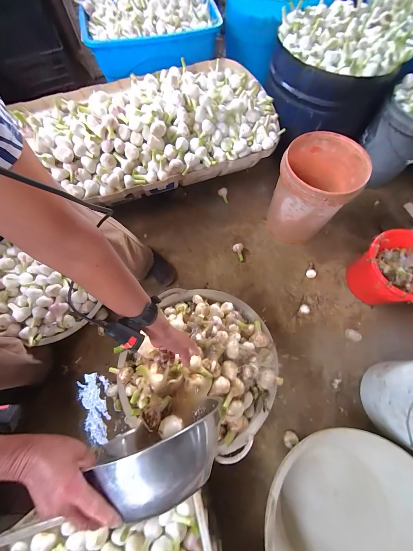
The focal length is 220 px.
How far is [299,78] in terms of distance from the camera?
0.905 m

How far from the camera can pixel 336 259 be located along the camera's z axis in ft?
3.449

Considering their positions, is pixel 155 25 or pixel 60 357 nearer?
pixel 60 357

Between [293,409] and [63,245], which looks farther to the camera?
[293,409]

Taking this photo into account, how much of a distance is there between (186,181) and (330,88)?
69.2 cm

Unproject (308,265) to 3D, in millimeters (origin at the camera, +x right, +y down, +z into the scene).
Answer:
(488, -49, 1031)

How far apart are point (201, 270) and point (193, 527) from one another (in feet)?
2.711

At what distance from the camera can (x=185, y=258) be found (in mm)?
1062

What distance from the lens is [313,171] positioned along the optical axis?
0.941m

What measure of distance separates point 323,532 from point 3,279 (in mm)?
1367

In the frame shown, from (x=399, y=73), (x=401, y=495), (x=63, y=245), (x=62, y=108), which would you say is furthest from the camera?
(x=62, y=108)

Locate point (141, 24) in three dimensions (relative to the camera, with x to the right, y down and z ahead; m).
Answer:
(-0.331, -1.269, 1.096)

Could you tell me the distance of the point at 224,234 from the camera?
111.0cm

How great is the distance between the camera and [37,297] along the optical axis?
0.797m

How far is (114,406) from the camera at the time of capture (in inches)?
34.03

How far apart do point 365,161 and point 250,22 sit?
3.275 feet

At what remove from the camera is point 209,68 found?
1115 millimetres

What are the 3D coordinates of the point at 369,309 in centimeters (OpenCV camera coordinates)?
(74.1, 15.4, 98.4)

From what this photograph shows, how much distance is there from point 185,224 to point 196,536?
1.087 meters

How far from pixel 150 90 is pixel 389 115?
3.436 feet

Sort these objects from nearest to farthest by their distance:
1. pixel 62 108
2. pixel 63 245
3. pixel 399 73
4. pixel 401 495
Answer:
pixel 63 245, pixel 401 495, pixel 399 73, pixel 62 108

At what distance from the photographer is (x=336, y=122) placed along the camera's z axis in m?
1.003

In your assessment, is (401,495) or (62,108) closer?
(401,495)
